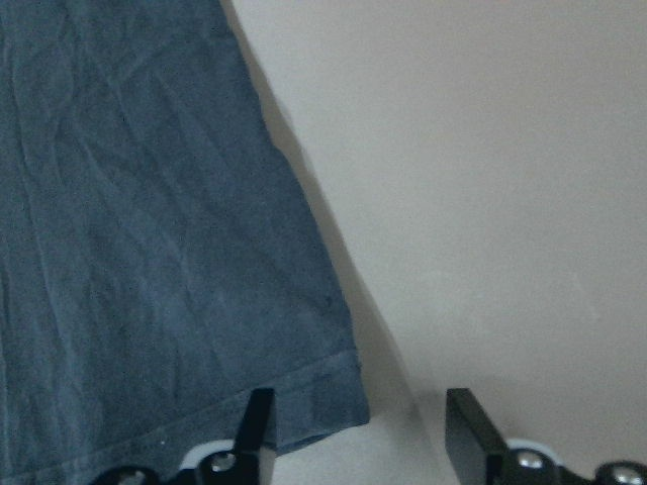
the point at 164,351 depth (from camera)	19.5 centimetres
the point at 35,246 distance from viewpoint	22.3 centimetres
the point at 213,290 depth (from camera)	19.2 centimetres
dist the point at 164,351 to the point at 577,452	15.7 centimetres
depth at the point at 81,388	19.9 centimetres
the point at 199,240 observed depth	19.8 centimetres
the point at 577,452 camera range	15.2 centimetres
